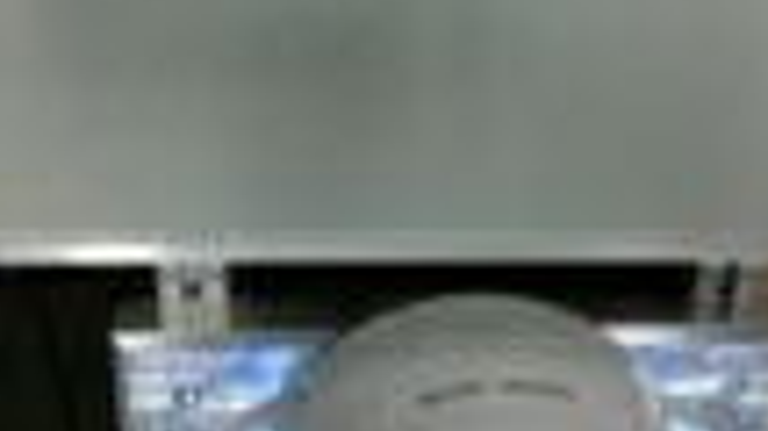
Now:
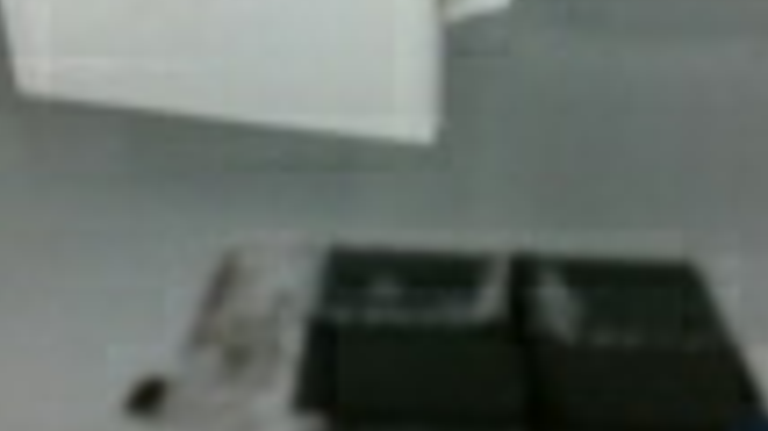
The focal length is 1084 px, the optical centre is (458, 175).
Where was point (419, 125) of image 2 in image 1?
out of view
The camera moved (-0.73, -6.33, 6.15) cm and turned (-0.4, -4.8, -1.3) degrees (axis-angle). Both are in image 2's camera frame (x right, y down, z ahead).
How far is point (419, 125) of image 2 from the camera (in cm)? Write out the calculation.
In image 1: out of view, so can't triangulate
Depth by eye ≈ 10.2 cm
